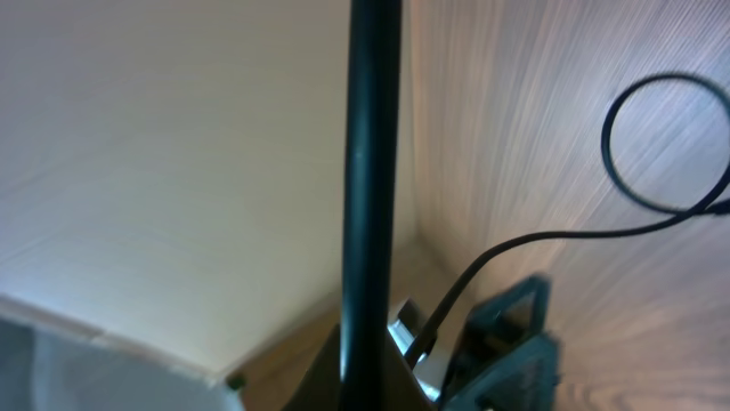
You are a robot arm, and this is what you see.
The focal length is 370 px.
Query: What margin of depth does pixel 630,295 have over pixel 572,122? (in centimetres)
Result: 7.4 centimetres
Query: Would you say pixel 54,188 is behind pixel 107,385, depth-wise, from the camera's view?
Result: no
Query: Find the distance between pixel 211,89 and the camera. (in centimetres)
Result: 50.5 centimetres
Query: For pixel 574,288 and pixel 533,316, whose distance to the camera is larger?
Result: pixel 574,288
